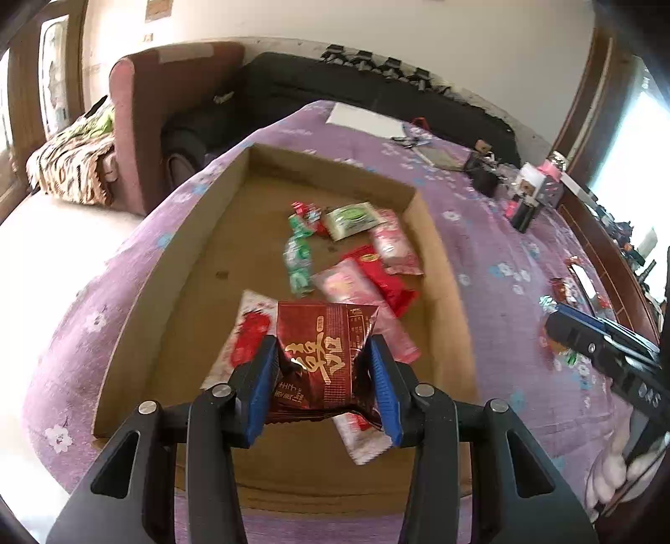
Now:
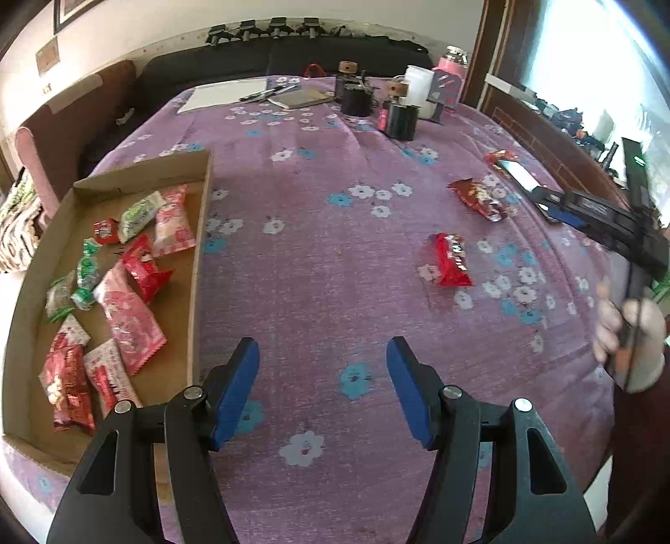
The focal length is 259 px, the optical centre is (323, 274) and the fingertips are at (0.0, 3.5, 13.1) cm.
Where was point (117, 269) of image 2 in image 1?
[356, 268]
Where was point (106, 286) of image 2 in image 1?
[349, 282]
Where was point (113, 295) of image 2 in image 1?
[363, 296]
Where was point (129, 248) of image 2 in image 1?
[350, 249]
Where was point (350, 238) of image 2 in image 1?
[505, 305]
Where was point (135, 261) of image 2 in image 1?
[376, 268]
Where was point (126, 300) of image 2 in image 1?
[379, 306]
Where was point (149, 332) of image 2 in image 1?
[400, 343]
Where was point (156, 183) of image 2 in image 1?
[350, 191]
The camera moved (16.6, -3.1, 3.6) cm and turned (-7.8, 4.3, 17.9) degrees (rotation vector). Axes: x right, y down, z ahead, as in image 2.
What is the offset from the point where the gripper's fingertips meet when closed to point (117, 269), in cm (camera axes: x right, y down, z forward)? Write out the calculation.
In image 1: (356, 268)
Lens distortion: too large to triangulate
Depth ≈ 15.8 cm
Right of the camera ≈ -16.3 cm
Down from the camera ≈ -0.4 cm
Offset = (right, down, depth) − fingertips = (-16.3, -0.4, 15.8) − (0.0, 3.5, 13.1) = (-16.3, -3.9, 2.7) cm
Between the fingers? no
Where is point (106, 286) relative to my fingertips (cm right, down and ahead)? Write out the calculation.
In image 1: (349, 282)
Lens distortion: too large to triangulate
Depth ≈ 14.7 cm
Right of the camera ≈ -16.7 cm
Down from the camera ≈ 0.9 cm
Offset = (right, down, depth) − fingertips = (-16.7, 0.9, 14.7) − (0.0, 3.5, 13.1) = (-16.7, -2.6, 1.6) cm
Between the fingers? no
